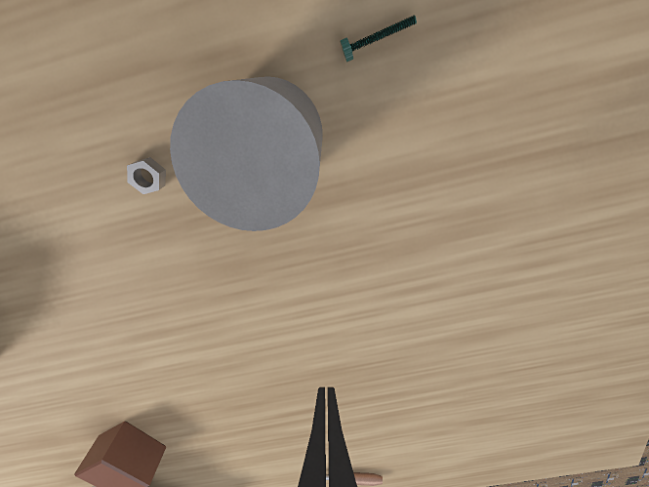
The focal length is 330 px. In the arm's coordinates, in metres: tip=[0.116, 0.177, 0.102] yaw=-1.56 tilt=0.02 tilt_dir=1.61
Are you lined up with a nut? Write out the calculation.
Nut: pixel (139, 179)
Spot straight below the gripper: (327, 276)
Error right in the picture ≈ -0.081 m
Error up in the picture ≈ 0.053 m
Picture right, in the arm's axes = (cos(yaw), sin(yaw)) = (cos(-1.56), sin(-1.56)) = (0.011, -1.000)
Picture up, in the arm's axes = (-sin(yaw), cos(yaw)) = (1.000, 0.011)
Move = error right · picture right + error up · picture up = -0.081 · (0.011, -1.000) + 0.053 · (1.000, 0.011) = (0.052, 0.082) m
New position = tip + move = (0.116, 0.177) + (0.052, 0.082) = (0.168, 0.259) m
Distance to move = √(0.052² + 0.082²) = 0.097 m
Lined up (within 0.02 m)? 0.097 ≥ 0.02, so no
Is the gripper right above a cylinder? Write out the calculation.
Cylinder: pixel (248, 151)
Spot straight below the gripper: (327, 276)
Error right in the picture ≈ -0.022 m
Error up in the picture ≈ 0.074 m
Picture right, in the arm's axes = (cos(yaw), sin(yaw)) = (cos(-1.56), sin(-1.56)) = (0.011, -1.000)
Picture up, in the arm's axes = (-sin(yaw), cos(yaw)) = (1.000, 0.011)
Move = error right · picture right + error up · picture up = -0.022 · (0.011, -1.000) + 0.074 · (1.000, 0.011) = (0.074, 0.023) m
New position = tip + move = (0.116, 0.177) + (0.074, 0.023) = (0.190, 0.200) m
Distance to move = √(0.074² + 0.023²) = 0.077 m
Lined up (within 0.02 m)? 0.077 ≥ 0.02, so no
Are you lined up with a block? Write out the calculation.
Block: pixel (121, 461)
Spot straight below the gripper: (327, 276)
Error right in the picture ≈ -0.134 m
Error up in the picture ≈ -0.126 m
Picture right, in the arm's axes = (cos(yaw), sin(yaw)) = (cos(-1.56), sin(-1.56)) = (0.011, -1.000)
Picture up, in the arm's axes = (-sin(yaw), cos(yaw)) = (1.000, 0.011)
Move = error right · picture right + error up · picture up = -0.134 · (0.011, -1.000) + (-0.126) · (1.000, 0.011) = (-0.127, 0.133) m
New position = tip + move = (0.116, 0.177) + (-0.127, 0.133) = (-0.011, 0.310) m
Distance to move = √((-0.127)² + 0.133²) = 0.184 m
Lined up (within 0.02 m)? 0.184 ≥ 0.02, so no
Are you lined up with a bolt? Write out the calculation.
Bolt: pixel (375, 37)
Spot straight below the gripper: (327, 276)
Error right in the picture ≈ 0.017 m
Error up in the picture ≈ 0.104 m
Picture right, in the arm's axes = (cos(yaw), sin(yaw)) = (cos(-1.56), sin(-1.56)) = (0.011, -1.000)
Picture up, in the arm's axes = (-sin(yaw), cos(yaw)) = (1.000, 0.011)
Move = error right · picture right + error up · picture up = 0.017 · (0.011, -1.000) + 0.104 · (1.000, 0.011) = (0.104, -0.016) m
New position = tip + move = (0.116, 0.177) + (0.104, -0.016) = (0.220, 0.161) m
Distance to move = √(0.104² + (-0.016)²) = 0.105 m
Lined up (within 0.02 m)? 0.105 ≥ 0.02, so no
